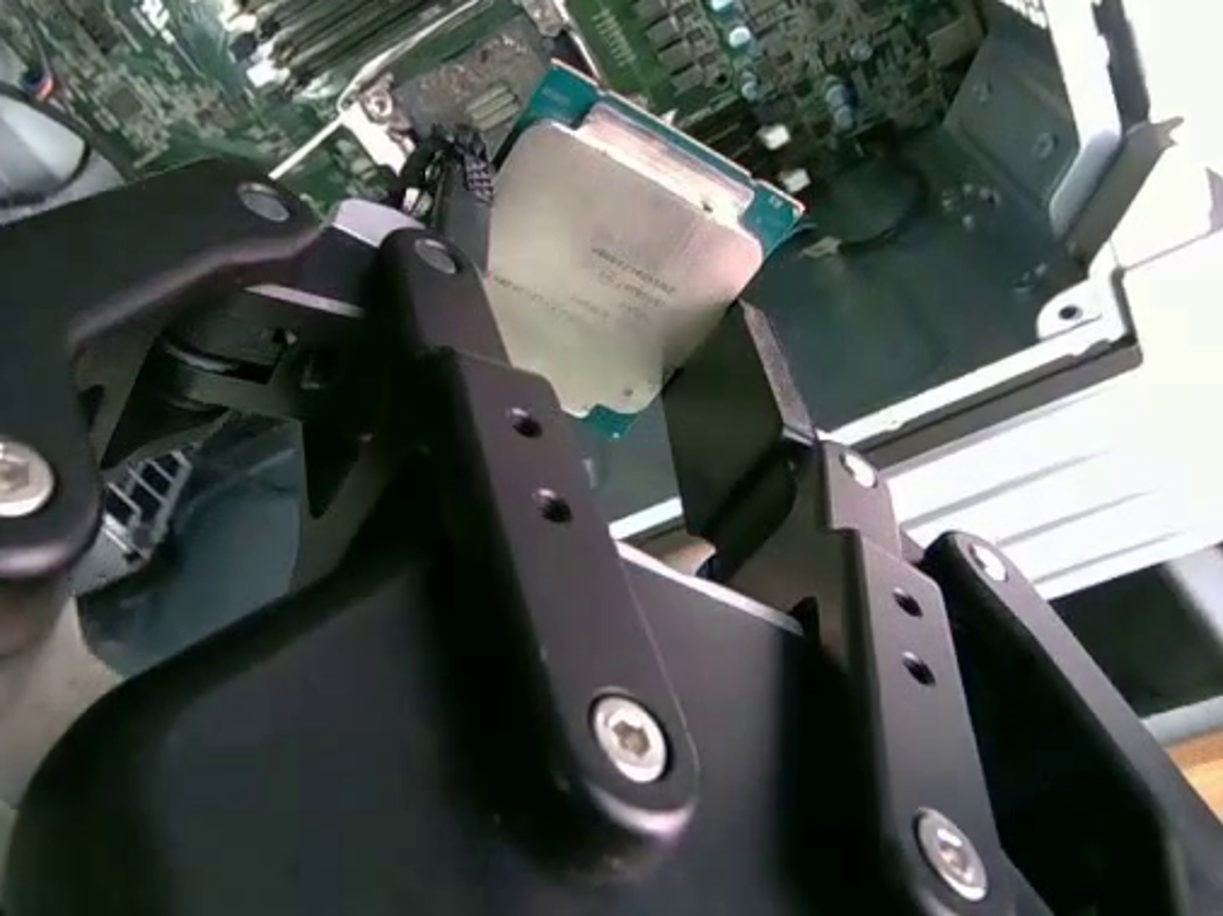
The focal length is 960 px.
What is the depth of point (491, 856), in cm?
6.0
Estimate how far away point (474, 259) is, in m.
0.13
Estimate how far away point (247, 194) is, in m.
0.11
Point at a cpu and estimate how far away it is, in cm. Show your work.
Position in the image: (627, 250)
Edge pixels: (494, 190), (712, 325)
Size in the image = √((712 − 494)² + (325 − 190)²) = 256 px
Real size ≈ 4.2 cm
Depth = focal length × real size / size in the image = 960 × 4.2 / 256 = 15.8 cm
